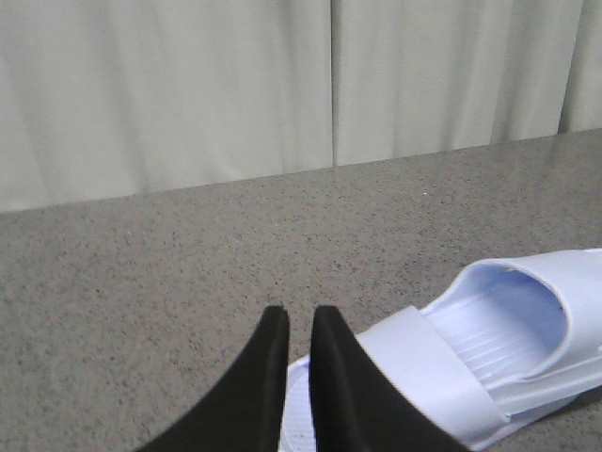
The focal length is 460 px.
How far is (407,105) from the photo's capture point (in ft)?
2.099

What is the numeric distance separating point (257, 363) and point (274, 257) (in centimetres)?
37.8

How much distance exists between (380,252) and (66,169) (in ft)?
1.178

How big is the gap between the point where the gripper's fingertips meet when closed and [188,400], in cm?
24.2

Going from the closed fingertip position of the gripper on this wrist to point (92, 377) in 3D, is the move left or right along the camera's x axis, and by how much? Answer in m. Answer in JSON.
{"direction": "left", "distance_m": 0.151}

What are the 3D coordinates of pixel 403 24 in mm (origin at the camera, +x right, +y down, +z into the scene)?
(125, -226, 576)

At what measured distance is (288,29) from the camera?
0.530 m

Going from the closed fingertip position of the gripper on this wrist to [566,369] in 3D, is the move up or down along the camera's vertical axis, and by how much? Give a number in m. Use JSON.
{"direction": "down", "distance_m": 0.059}

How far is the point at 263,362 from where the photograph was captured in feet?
0.278

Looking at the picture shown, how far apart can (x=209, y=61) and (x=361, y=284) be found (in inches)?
11.69

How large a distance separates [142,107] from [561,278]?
1.445 ft

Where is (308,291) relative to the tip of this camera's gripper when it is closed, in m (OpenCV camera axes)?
(0.007, 0.043, 0.303)

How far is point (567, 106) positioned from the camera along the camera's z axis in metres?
0.741

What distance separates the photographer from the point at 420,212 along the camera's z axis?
54.2cm

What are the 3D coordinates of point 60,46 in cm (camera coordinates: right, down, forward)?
(-23.8, -15.9, 46.3)

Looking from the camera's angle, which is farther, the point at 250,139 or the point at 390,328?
the point at 250,139

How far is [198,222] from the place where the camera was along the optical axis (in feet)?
1.681

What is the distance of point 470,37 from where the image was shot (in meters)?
0.617

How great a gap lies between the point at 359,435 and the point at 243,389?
0.069 ft

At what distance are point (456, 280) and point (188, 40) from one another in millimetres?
368

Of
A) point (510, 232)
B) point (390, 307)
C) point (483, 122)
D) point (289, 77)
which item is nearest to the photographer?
point (390, 307)

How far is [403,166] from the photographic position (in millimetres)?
646

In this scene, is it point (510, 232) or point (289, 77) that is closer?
point (510, 232)

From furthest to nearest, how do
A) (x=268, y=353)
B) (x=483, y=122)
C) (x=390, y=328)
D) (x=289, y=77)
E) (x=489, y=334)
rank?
1. (x=483, y=122)
2. (x=289, y=77)
3. (x=489, y=334)
4. (x=390, y=328)
5. (x=268, y=353)

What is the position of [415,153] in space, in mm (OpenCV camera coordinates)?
(167, -80, 683)

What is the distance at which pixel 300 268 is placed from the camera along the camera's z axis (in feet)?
1.467

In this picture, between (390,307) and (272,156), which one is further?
(272,156)
